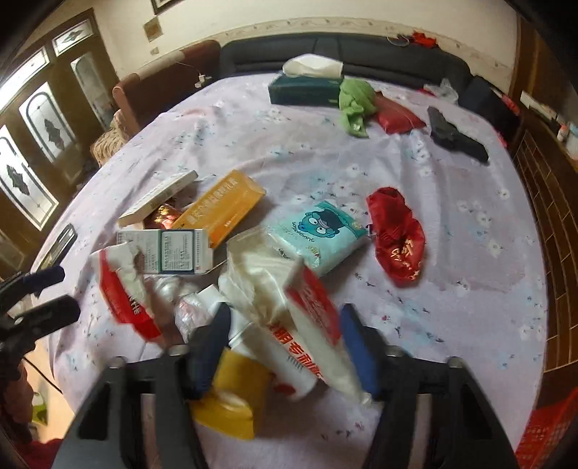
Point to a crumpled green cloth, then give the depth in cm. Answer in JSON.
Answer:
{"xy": [356, 99], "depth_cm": 28.7}

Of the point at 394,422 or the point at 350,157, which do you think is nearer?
the point at 394,422

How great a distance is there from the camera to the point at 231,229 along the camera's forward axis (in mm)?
198

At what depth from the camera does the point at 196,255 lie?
0.154 m

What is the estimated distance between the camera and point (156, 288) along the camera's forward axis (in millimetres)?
139

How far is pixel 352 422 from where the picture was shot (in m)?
0.121

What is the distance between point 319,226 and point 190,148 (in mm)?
286

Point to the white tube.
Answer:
(303, 346)

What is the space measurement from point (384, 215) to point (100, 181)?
0.545m

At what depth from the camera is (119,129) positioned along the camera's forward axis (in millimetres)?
1167

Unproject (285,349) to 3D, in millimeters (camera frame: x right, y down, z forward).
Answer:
(0, 59, 120)

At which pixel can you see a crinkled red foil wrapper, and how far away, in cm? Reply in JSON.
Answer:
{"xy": [397, 238], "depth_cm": 17.2}

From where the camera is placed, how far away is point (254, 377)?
10.9cm

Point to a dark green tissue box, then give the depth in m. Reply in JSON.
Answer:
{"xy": [303, 90], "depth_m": 0.335}

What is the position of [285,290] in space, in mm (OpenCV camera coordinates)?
(0, 20, 102)

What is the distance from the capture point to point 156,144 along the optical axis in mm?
373

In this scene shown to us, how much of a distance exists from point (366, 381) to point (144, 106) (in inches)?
69.84

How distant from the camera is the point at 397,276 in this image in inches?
6.47

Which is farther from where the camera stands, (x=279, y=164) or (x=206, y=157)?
(x=206, y=157)

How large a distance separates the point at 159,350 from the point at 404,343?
211 millimetres

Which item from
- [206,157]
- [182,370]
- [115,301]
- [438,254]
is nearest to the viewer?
[182,370]
